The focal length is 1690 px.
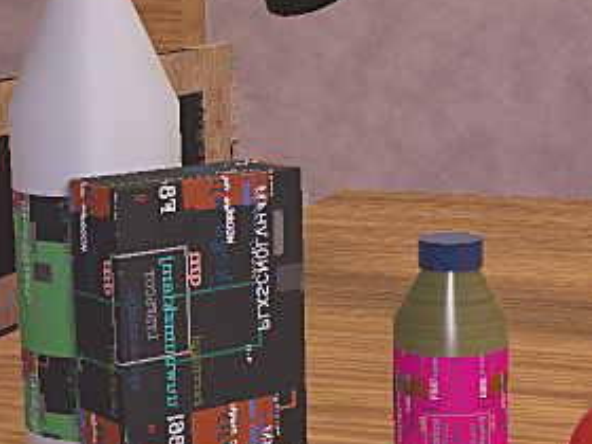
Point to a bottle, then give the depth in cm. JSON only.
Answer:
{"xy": [451, 381], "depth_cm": 75.7}

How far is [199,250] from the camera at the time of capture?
0.711 metres

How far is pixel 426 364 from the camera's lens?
2.490 feet

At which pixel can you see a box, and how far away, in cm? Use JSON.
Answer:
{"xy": [189, 354], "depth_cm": 71.4}

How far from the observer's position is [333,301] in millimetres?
1210

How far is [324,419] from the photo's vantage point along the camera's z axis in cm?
91.7

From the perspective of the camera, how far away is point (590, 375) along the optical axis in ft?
3.262

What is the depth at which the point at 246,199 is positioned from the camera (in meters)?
0.722

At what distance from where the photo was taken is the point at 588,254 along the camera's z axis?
1.361 meters
